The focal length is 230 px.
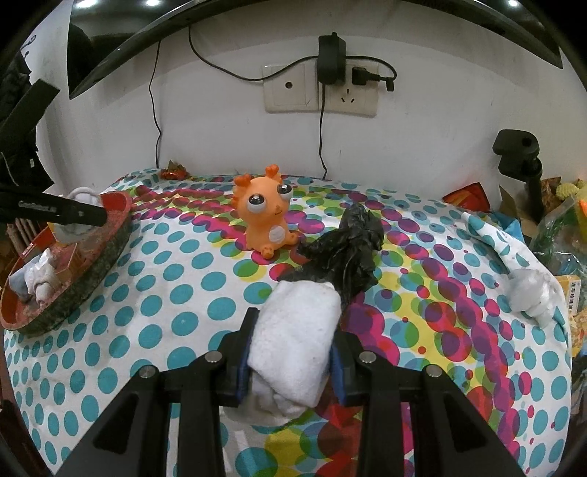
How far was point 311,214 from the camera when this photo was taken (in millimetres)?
278

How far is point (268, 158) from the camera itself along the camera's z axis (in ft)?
1.19

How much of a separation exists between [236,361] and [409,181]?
352mm

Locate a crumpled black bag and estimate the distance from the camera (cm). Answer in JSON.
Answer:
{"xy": [345, 249], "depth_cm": 17.2}

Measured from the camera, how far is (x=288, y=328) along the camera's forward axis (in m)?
0.09

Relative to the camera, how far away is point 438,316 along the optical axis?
15.4cm

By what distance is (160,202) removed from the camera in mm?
340

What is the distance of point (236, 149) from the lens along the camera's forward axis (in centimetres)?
36.8

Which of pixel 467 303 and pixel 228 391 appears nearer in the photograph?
pixel 228 391

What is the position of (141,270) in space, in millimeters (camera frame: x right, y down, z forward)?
(-167, 19, 213)

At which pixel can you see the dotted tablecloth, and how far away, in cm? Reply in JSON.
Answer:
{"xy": [165, 312], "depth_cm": 17.3}

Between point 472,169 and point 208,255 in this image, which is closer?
point 208,255

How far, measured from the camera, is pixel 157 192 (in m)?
0.37

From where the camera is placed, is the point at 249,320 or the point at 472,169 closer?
the point at 249,320

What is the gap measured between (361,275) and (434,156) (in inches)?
10.20

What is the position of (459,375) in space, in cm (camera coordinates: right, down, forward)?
(12.5, 9.0, 11.2)

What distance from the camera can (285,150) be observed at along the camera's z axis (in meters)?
0.35

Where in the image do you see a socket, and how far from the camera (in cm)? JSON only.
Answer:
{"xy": [319, 88], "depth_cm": 25.7}

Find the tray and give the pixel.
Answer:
(91, 271)

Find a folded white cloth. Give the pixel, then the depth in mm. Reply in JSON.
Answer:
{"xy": [293, 337], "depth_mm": 85}

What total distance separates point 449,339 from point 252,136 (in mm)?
389

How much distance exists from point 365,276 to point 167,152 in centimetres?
47.5
